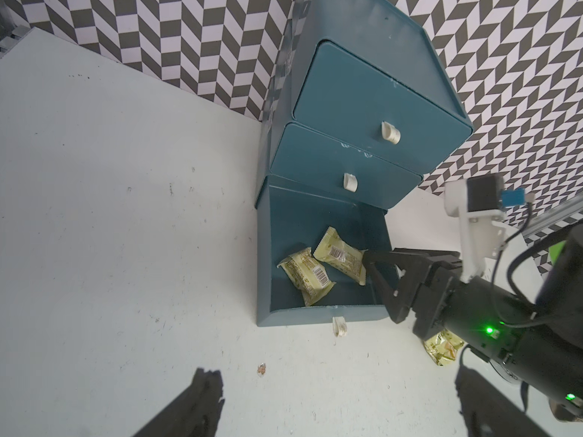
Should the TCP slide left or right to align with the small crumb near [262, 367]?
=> left
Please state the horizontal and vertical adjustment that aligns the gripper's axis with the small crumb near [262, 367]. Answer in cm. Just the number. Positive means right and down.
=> (-6.9, 16.9)
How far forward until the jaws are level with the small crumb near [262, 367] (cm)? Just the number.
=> 12.4
